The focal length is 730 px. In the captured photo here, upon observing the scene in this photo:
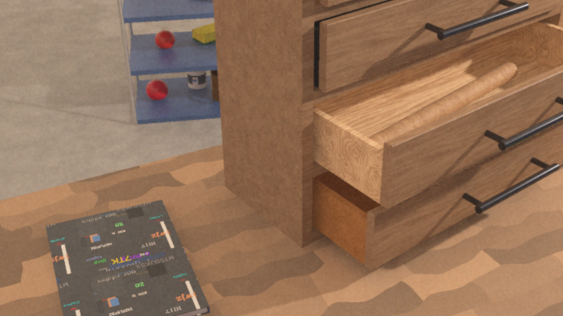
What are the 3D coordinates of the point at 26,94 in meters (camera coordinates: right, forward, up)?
(-0.899, 2.604, 0.224)

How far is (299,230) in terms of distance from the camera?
2.926 feet

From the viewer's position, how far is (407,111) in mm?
955

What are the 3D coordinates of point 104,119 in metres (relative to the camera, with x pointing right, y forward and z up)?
(-0.586, 2.439, 0.127)

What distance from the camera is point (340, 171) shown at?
824 millimetres

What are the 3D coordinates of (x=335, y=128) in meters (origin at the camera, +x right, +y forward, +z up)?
(0.060, 0.803, 0.033)

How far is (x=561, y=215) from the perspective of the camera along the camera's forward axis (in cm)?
94.9

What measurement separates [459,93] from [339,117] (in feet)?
0.522

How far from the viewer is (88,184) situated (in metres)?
1.026

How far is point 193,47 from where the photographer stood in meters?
2.459

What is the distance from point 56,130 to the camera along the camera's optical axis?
238.2 cm

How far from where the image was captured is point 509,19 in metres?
0.946

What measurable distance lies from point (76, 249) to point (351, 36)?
1.368 ft

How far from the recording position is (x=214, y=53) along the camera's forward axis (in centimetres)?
241.4

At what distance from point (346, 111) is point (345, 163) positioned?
0.141 m

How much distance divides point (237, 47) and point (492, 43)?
1.362 feet

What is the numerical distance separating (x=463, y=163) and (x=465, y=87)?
16.6 centimetres
